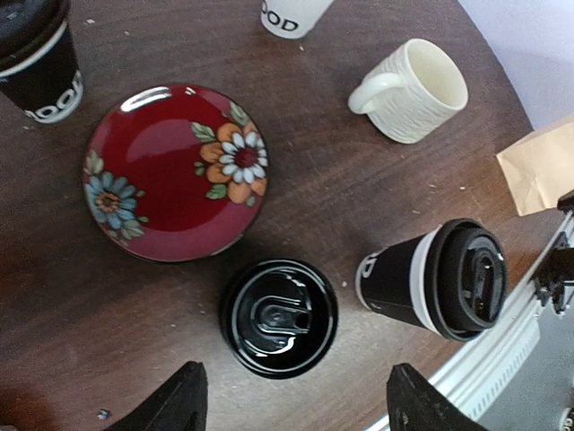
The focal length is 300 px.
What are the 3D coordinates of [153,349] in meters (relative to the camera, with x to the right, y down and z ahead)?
(-0.115, 0.102, 0.213)

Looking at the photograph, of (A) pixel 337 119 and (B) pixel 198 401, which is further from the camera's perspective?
(A) pixel 337 119

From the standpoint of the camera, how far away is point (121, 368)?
0.20 metres

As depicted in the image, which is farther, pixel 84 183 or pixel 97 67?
pixel 97 67

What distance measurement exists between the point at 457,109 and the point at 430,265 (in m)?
0.18

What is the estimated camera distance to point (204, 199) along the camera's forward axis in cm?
24.1

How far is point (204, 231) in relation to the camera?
0.769ft

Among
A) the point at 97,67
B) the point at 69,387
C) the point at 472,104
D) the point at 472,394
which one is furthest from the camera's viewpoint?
the point at 472,104

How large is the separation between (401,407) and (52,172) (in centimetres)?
29.6

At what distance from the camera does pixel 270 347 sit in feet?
0.71

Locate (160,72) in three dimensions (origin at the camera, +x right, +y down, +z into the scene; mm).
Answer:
(-134, -150, 253)

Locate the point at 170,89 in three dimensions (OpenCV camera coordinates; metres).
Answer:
(-0.111, -0.120, 0.236)

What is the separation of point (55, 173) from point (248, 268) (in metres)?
0.19

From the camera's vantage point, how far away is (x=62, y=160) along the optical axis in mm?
210

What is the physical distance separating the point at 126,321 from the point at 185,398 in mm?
176

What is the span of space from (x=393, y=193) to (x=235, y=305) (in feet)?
0.69

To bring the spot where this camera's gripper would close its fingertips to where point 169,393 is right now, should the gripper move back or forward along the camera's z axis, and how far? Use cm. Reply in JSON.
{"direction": "back", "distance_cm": 2.4}

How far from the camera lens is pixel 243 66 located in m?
0.28

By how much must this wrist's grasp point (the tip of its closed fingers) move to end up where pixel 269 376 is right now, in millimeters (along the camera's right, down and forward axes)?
(-19, 55, 102)

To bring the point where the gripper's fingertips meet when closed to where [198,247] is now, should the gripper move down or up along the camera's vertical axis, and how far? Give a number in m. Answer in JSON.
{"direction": "up", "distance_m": 0.035}

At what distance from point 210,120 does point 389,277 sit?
0.20 metres

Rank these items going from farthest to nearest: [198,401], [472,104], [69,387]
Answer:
[472,104] > [69,387] > [198,401]

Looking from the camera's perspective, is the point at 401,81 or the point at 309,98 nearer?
the point at 401,81

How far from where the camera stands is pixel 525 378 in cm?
36.0

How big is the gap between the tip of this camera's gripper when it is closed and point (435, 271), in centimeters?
12.1

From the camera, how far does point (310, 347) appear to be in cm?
21.8

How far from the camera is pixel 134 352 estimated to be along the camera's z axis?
0.681 feet
